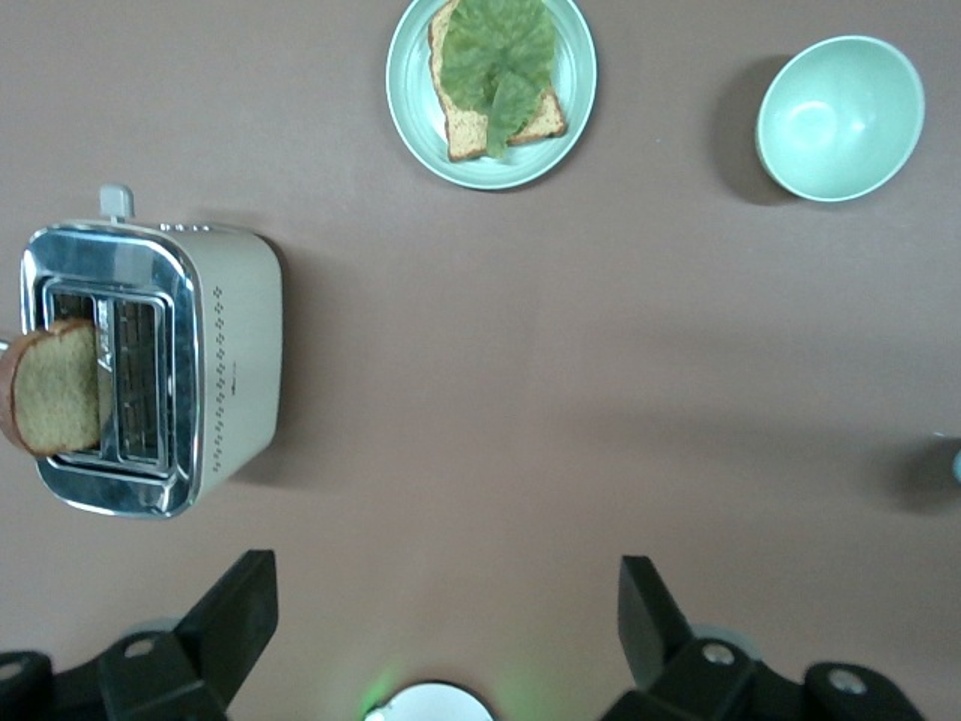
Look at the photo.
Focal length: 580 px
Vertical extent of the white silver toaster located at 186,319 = 177 millimeters.
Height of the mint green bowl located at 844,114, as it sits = 51 millimeters.
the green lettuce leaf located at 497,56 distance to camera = 535 millimeters.
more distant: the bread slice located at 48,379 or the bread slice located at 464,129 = The bread slice located at 464,129.
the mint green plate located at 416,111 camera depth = 570 millimeters.
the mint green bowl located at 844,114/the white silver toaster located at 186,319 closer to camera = The white silver toaster.
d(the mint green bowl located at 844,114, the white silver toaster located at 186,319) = 610 millimeters.
